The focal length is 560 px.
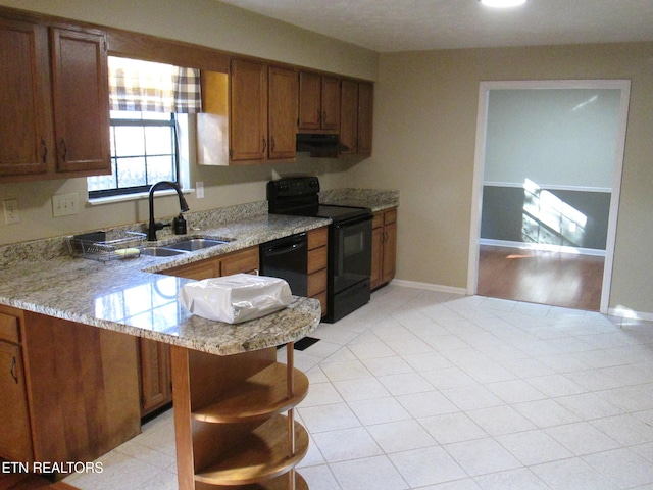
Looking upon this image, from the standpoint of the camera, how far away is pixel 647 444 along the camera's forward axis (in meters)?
2.87

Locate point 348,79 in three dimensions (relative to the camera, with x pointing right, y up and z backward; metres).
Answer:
(0.20, 1.54, -5.22)

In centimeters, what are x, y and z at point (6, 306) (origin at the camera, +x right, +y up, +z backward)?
(-133, -26, -233)

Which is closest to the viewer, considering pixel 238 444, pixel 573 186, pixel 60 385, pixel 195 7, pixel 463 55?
pixel 238 444

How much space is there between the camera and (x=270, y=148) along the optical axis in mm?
4262

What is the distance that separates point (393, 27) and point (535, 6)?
1093 mm

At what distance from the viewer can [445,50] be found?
5.27 meters

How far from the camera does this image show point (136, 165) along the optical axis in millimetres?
3623

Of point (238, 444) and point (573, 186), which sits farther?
point (573, 186)

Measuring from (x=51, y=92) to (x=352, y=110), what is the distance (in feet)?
10.5

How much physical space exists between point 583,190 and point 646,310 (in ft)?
10.1

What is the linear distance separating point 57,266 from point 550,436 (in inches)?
105

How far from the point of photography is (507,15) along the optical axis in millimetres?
3756

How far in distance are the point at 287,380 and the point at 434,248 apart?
3.92 meters

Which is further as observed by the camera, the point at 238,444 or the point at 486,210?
the point at 486,210

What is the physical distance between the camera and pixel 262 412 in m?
1.86

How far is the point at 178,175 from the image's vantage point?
3.93 metres

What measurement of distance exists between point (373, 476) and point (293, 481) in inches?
26.5

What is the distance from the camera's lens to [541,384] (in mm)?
3553

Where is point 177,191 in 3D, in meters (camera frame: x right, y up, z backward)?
(-0.94, 0.34, -3.52)

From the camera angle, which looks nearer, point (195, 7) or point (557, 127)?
point (195, 7)

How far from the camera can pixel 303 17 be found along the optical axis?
393 centimetres

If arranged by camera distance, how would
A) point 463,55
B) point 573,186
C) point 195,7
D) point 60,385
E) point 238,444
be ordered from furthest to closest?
1. point 573,186
2. point 463,55
3. point 195,7
4. point 60,385
5. point 238,444
